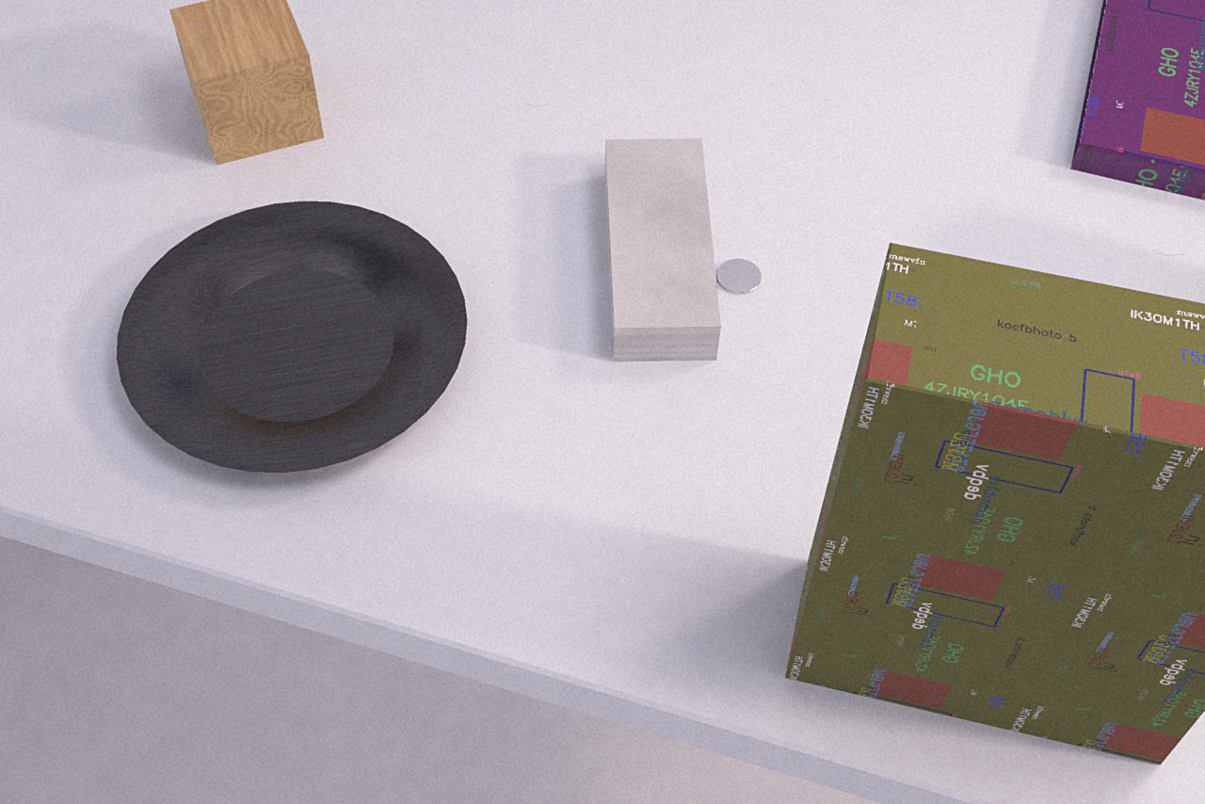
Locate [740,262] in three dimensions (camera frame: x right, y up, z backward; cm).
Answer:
(7.0, 7.1, -76.5)

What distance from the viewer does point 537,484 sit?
68.6 centimetres

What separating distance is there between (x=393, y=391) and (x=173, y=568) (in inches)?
5.00

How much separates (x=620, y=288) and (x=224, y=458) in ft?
0.66

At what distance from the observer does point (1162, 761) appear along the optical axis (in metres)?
0.61

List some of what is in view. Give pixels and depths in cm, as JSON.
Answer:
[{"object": "plate", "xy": [292, 336], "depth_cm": 72.9}, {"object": "block", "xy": [660, 251], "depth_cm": 73.6}]

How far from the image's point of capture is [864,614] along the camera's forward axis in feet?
1.88

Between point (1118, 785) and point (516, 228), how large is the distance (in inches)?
15.46

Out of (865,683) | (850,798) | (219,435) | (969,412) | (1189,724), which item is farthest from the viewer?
(850,798)

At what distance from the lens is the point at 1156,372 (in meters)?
0.46

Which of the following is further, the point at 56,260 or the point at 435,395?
the point at 56,260

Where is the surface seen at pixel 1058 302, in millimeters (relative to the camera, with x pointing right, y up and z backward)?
(146, 32, -480)

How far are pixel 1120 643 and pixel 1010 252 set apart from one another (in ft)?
0.93

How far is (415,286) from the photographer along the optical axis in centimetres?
74.0

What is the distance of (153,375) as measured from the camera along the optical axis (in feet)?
2.31

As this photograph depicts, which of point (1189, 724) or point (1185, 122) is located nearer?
point (1189, 724)

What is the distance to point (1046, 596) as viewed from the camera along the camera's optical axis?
532 millimetres

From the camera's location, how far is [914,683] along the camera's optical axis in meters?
0.61
